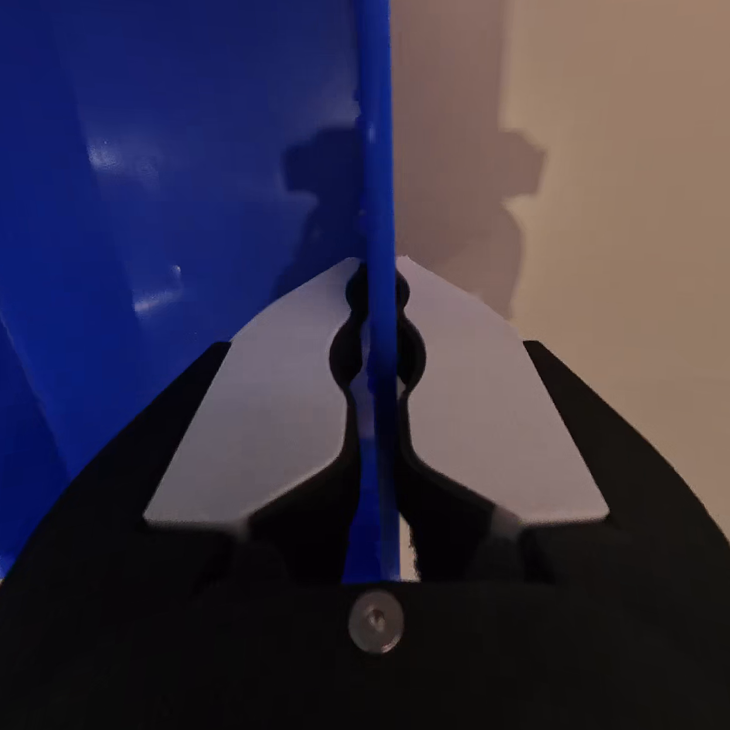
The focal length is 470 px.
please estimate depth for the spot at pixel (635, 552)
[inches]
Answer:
2.5 in
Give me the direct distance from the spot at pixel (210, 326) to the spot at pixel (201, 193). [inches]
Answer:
2.4 in
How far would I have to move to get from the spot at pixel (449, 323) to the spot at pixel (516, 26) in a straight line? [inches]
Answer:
4.5 in
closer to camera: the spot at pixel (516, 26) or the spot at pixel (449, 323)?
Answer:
the spot at pixel (449, 323)
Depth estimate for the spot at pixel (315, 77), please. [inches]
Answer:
5.9 in
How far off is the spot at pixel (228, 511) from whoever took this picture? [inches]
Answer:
2.8 in
